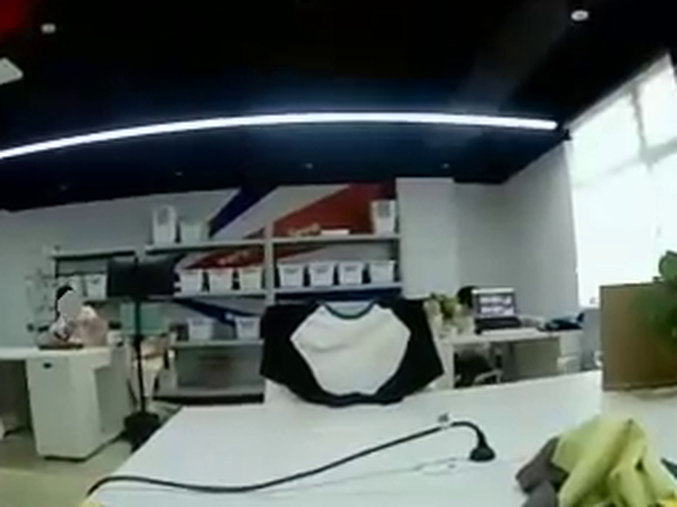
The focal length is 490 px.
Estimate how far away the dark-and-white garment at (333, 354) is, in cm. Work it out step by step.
Physical size ≈ 46.4 cm
Edges: (263, 356), (435, 352)
Apparent size = √((435 - 263)² + (356 - 352)²) = 172 px
Depth = focal length · physical size / apparent size = 490 · 46.4 / 172 = 132.2 cm
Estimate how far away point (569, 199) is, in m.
4.43
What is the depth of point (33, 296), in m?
4.82
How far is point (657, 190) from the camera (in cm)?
319.1
